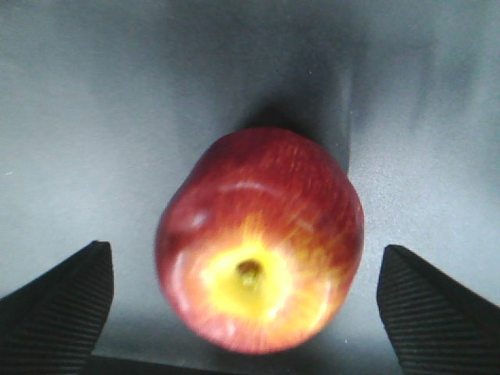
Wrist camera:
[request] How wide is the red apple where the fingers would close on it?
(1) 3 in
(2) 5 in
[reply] 1
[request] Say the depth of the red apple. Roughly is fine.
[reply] 5 in
